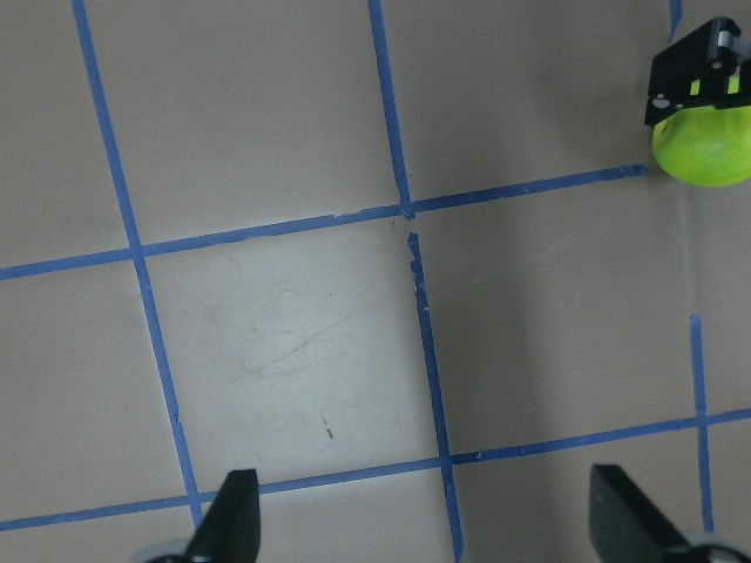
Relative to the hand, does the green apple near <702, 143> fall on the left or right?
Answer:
Right
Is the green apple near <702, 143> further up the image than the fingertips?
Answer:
Yes
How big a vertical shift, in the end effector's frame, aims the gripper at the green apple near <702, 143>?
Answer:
13.3 centimeters up
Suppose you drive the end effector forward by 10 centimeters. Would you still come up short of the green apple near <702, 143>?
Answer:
Yes
